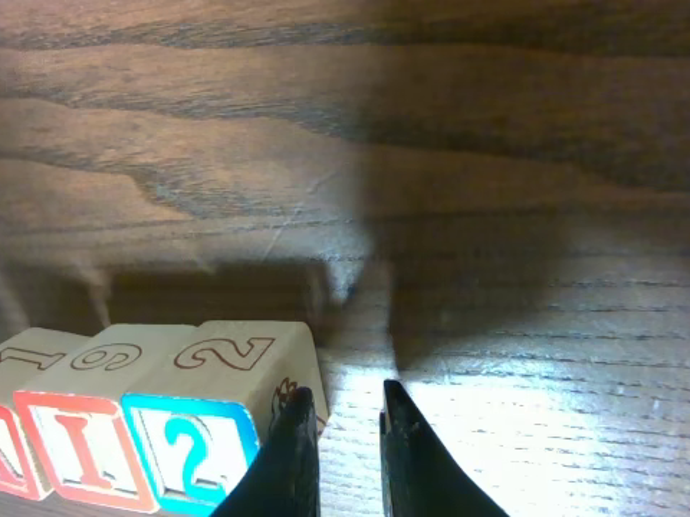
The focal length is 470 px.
Prompt: For my depth test, please say which of the spot at 242,295 and the spot at 637,286 is the farther object.
Response: the spot at 242,295

Prompt: Quick one: depth of the spot at 292,161? Report lengths in cm.
Response: about 9.3 centimeters

Prompt: Length of the straight line joining the spot at 141,224 and the spot at 292,161? Report lengths in cm.
Response: about 4.3 centimeters

Prompt: Tell me how far into the scene the spot at 278,356 sits, measured from the camera. Report lengths in cm.
Response: about 9.3 centimeters

Prompt: Tell me the distance from the camera to the spot at 56,374. Report lengths in cm.
Response: about 10.1 centimeters

Prompt: depth from camera for the spot at 141,224
Report lengths in cm.
Response: about 11.0 centimeters

